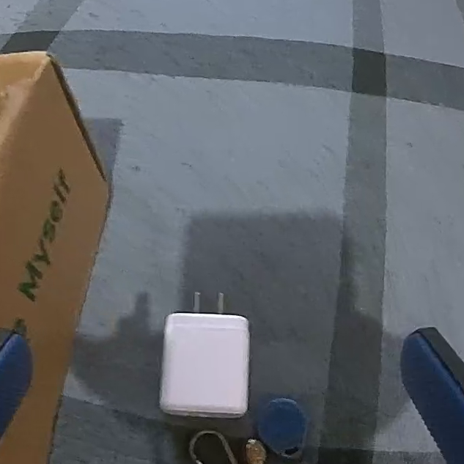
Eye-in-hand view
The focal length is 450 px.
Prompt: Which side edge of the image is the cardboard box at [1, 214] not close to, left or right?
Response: Right.

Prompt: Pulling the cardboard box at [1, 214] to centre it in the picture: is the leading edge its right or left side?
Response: Right.

